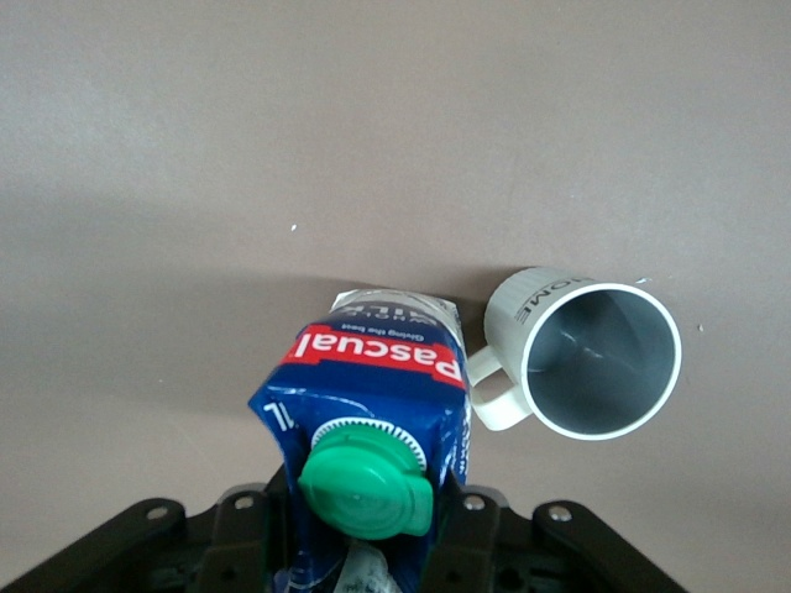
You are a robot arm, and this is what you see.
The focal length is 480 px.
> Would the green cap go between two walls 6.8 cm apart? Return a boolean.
true
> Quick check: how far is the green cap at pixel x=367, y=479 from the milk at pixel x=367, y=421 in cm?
1.4
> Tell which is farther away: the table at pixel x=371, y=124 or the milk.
table
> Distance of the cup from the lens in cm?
31.1
